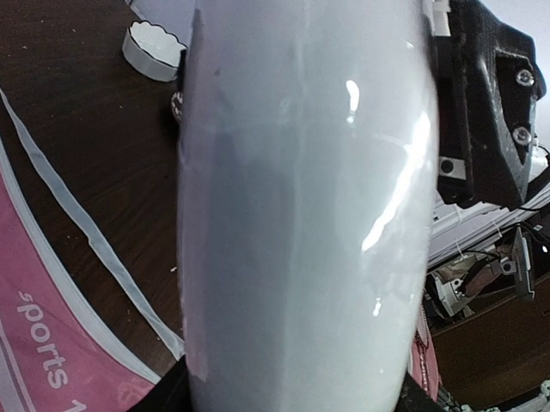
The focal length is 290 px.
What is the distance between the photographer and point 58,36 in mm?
285

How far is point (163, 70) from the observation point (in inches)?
15.94

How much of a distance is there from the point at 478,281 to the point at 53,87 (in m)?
1.488

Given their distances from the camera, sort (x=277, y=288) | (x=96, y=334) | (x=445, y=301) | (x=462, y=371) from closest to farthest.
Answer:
(x=277, y=288), (x=96, y=334), (x=445, y=301), (x=462, y=371)

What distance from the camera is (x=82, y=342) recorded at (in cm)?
15.7

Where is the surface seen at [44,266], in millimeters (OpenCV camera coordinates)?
(-183, 40, 168)

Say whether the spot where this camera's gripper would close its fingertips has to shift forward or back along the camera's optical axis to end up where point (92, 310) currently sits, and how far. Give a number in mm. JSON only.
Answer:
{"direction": "forward", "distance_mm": 94}

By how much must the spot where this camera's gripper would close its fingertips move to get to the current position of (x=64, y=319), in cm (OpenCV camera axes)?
(-15.9, 2.3, 6.5)

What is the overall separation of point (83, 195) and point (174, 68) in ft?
0.917

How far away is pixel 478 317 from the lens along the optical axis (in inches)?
87.08

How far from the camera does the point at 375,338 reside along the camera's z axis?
0.155ft

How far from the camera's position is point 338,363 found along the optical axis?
0.148 feet

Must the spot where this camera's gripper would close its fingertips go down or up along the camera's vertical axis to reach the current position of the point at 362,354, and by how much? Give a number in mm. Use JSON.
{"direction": "up", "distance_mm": 28}

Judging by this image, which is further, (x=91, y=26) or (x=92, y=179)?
(x=91, y=26)

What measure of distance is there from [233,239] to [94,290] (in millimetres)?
228

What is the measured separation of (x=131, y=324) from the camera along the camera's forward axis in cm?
21.5

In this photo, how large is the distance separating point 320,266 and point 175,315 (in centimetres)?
25.3

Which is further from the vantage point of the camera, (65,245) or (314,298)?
(65,245)

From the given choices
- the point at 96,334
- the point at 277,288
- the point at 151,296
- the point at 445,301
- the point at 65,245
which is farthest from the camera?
the point at 445,301

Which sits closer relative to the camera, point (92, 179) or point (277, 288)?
point (277, 288)

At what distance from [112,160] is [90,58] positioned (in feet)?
0.644

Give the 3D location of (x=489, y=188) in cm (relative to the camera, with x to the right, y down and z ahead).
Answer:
(6.1, -0.8, 7.1)

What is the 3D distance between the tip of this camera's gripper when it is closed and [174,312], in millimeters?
198

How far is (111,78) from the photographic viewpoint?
34.1 centimetres

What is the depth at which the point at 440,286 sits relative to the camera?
46.30 inches

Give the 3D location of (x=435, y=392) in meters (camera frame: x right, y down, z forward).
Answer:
(0.385, 0.450, 0.567)

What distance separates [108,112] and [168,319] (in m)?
0.264
